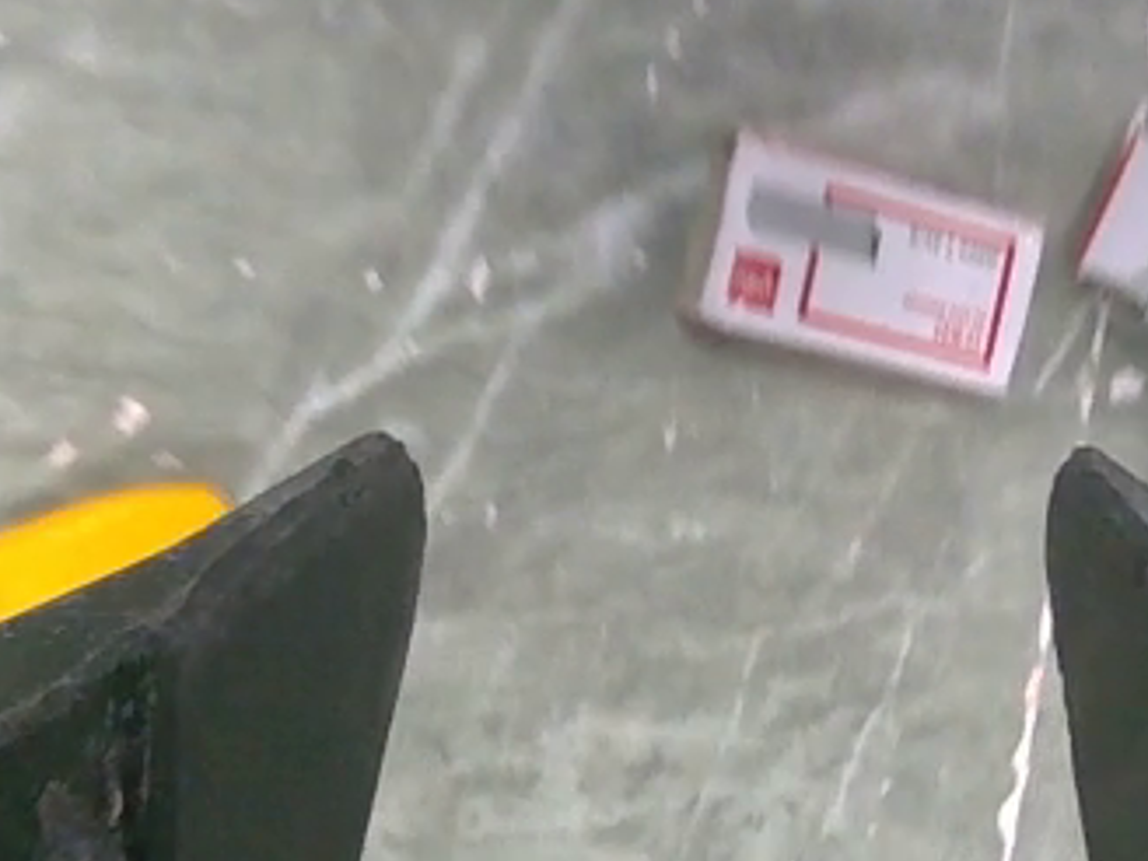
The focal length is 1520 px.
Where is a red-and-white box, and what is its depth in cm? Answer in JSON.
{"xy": [873, 271], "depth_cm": 30.4}
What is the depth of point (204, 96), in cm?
27.7
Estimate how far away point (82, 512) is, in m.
0.25
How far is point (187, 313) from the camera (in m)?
0.28
